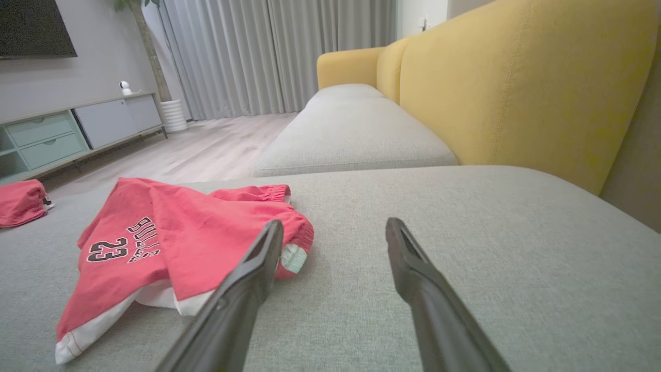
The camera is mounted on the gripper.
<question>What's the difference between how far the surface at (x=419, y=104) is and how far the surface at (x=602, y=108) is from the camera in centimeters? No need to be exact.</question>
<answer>about 59 cm</answer>
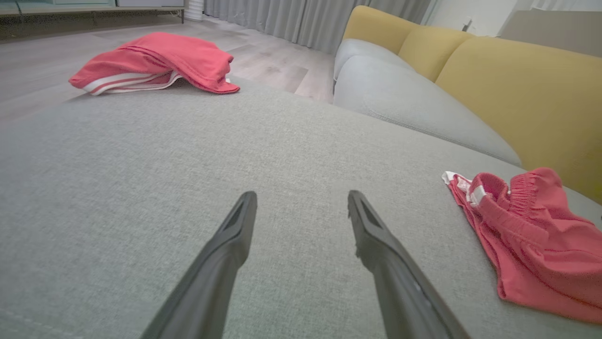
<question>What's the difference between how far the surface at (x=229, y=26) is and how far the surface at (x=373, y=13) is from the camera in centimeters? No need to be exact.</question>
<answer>about 69 cm</answer>
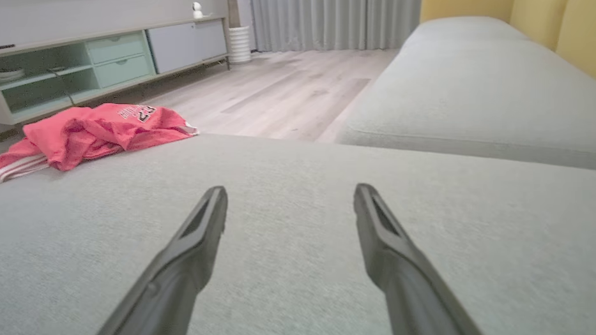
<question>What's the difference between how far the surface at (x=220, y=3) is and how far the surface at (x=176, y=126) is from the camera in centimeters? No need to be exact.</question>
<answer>about 279 cm</answer>
